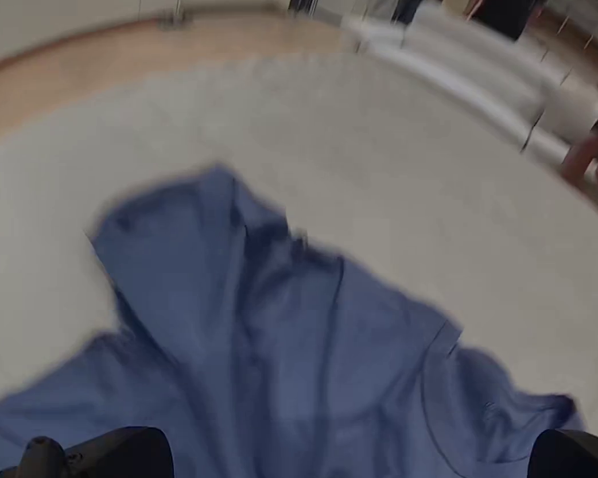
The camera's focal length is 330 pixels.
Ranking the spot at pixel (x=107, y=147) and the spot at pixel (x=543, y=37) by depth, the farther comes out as the spot at pixel (x=543, y=37).
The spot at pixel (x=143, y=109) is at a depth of 45.4 centimeters.
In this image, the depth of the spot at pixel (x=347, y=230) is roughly 34.4 centimeters.
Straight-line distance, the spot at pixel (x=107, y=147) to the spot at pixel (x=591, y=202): 199.3 centimeters.
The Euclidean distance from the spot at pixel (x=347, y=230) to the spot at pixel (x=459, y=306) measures 14.2 centimeters.
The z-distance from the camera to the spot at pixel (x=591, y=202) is 125.4 centimeters.
